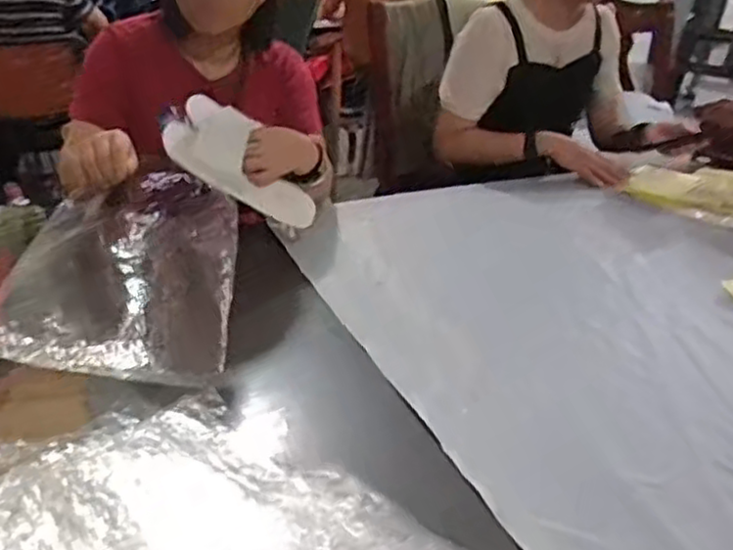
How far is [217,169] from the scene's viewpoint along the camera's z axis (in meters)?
0.983

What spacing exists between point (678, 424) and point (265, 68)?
2.755ft

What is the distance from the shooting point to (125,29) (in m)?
1.085

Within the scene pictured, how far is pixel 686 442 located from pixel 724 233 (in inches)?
21.29

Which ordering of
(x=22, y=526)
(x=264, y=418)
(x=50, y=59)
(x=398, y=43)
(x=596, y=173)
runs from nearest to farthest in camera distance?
(x=22, y=526), (x=264, y=418), (x=596, y=173), (x=398, y=43), (x=50, y=59)

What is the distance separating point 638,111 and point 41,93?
183.4 centimetres

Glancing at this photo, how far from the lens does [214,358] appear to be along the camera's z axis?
797 mm

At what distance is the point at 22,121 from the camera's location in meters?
2.298

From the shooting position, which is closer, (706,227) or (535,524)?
(535,524)

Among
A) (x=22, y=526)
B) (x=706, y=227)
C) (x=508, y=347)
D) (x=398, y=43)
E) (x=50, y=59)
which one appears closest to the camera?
(x=22, y=526)

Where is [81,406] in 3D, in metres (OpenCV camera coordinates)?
(-0.292, 0.135, 0.718)

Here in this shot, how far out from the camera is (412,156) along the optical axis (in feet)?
5.611

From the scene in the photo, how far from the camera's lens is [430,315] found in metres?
0.916

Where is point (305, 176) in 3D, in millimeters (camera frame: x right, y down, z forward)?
(-92, -149, 1074)

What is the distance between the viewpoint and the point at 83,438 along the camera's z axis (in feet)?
2.172

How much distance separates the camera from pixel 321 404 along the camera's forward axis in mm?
743

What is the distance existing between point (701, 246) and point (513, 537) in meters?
0.672

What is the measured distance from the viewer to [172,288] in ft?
2.882

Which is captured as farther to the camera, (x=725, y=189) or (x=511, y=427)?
(x=725, y=189)

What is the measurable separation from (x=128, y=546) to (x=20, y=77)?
2.131 m

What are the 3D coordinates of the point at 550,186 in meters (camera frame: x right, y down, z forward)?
(0.343, -0.165, 1.350)

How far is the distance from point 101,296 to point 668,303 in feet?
2.564

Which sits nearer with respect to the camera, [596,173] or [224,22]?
[224,22]
